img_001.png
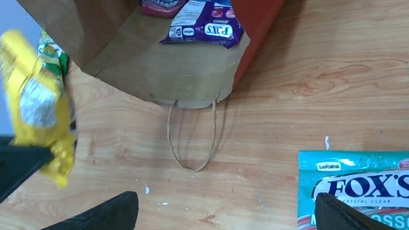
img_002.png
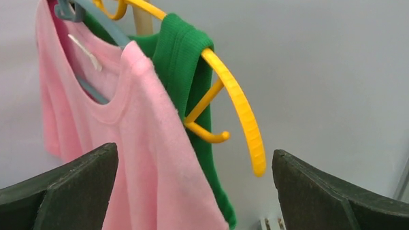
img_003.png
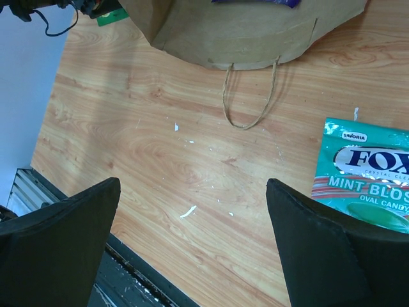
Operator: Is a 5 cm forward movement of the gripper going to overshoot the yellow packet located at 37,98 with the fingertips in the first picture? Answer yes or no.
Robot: no
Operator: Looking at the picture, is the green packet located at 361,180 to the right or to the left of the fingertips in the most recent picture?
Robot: right
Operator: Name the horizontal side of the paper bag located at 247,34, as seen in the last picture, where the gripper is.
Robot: left
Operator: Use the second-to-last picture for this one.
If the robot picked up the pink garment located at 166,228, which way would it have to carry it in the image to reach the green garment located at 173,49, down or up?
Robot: up
